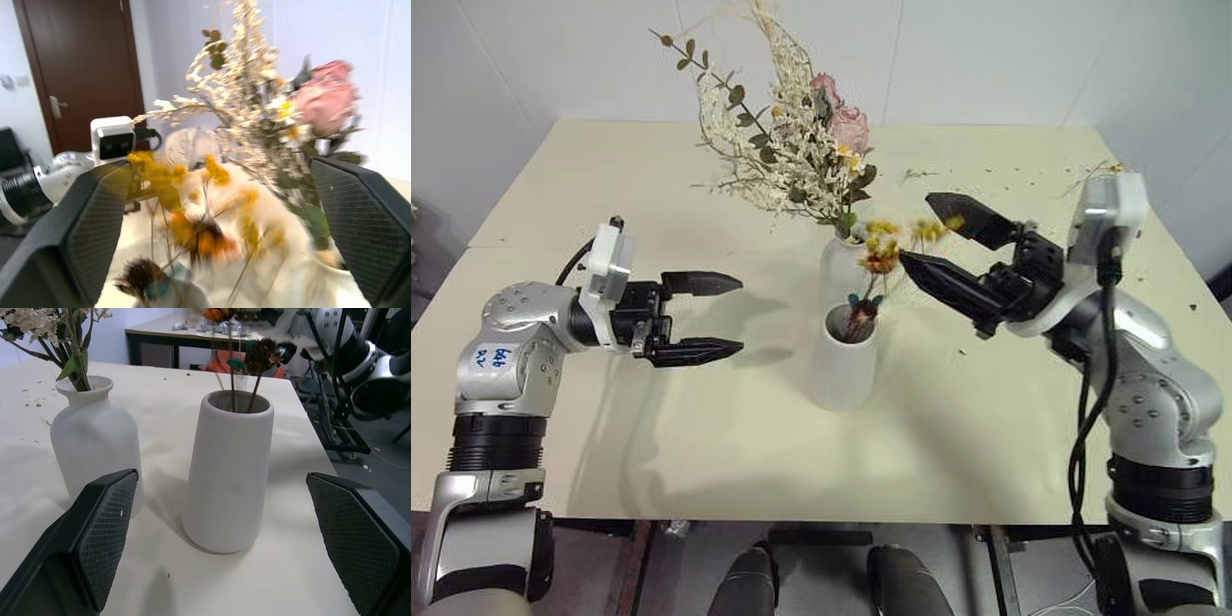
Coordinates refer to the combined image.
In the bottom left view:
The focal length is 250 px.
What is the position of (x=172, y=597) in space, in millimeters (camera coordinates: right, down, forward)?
(-28, 113, 208)

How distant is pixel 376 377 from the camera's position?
33.4 centimetres

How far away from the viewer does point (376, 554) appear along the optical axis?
0.06 metres

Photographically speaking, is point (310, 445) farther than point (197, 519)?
Yes

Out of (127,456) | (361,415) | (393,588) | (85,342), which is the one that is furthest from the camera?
(361,415)

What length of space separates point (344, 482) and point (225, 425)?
10.9cm

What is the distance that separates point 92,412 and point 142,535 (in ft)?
0.42

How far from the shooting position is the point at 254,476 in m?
0.20

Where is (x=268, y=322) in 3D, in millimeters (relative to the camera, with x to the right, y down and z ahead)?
(73, -162, 286)

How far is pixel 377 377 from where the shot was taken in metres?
0.33

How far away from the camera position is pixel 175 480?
0.33 meters

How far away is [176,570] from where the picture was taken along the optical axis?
22.9 cm

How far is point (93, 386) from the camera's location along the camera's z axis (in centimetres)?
21.8

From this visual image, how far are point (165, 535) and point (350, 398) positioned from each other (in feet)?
1.06

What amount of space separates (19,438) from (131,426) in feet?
0.93

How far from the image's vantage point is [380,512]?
0.07 metres
